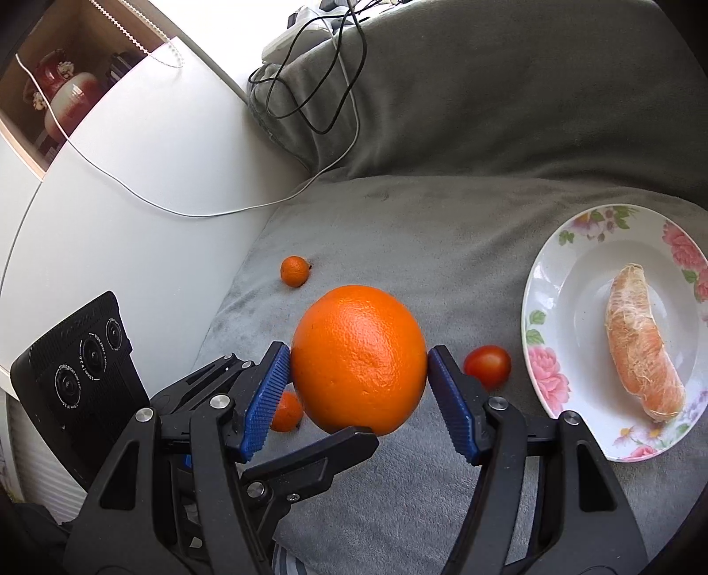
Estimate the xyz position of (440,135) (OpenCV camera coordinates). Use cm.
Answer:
(9.6, -16.3, 26.9)

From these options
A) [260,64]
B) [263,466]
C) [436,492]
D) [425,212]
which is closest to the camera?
[263,466]

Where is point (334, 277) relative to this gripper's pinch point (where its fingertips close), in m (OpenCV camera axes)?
(-0.025, -0.038, 0.171)

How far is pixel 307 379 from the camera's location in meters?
0.101

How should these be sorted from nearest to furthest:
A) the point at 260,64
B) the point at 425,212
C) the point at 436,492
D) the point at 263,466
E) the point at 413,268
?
1. the point at 263,466
2. the point at 436,492
3. the point at 413,268
4. the point at 425,212
5. the point at 260,64

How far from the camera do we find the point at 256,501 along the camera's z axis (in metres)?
0.063

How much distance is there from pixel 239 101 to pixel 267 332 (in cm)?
38.0

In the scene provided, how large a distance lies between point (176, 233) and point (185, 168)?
0.100m

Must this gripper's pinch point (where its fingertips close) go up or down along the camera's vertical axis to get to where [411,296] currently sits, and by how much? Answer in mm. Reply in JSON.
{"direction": "up", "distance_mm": 21}

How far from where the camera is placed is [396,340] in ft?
0.339

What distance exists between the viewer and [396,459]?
163 millimetres

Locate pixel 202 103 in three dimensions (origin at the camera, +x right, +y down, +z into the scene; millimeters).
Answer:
(-244, -279, 314)

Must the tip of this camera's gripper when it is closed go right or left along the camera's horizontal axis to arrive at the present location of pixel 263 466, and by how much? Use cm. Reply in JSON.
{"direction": "left", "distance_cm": 3.4}

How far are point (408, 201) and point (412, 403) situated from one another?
0.782 ft

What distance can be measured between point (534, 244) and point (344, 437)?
20.2 centimetres

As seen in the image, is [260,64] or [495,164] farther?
[260,64]

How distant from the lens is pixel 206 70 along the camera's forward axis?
296mm

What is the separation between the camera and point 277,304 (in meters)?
0.330

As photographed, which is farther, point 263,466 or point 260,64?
point 260,64

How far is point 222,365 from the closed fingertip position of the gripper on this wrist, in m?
0.096

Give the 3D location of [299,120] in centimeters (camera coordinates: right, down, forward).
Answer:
(-8.4, -23.9, 35.5)

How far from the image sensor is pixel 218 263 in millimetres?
409

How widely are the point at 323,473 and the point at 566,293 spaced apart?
18.1cm

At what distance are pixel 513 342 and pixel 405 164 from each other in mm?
260

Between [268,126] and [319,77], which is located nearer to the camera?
[319,77]

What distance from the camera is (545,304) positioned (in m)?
0.146

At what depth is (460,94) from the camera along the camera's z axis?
0.682 feet
